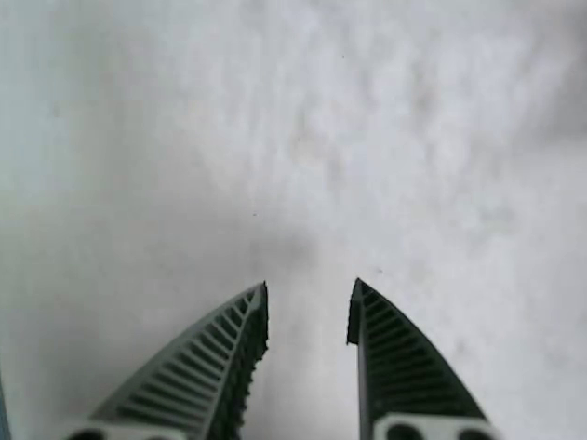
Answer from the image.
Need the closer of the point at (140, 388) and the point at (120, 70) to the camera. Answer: The point at (140, 388).
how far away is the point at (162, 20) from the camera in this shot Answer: 15.8 cm.
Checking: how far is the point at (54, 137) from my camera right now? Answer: 16.9 cm.
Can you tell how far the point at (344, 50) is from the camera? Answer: 14.6 cm.
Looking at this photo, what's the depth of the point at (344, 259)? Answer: 15.0 cm.
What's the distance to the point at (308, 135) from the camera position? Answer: 15.0 cm.
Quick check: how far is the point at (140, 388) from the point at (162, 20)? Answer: 13.2 cm.
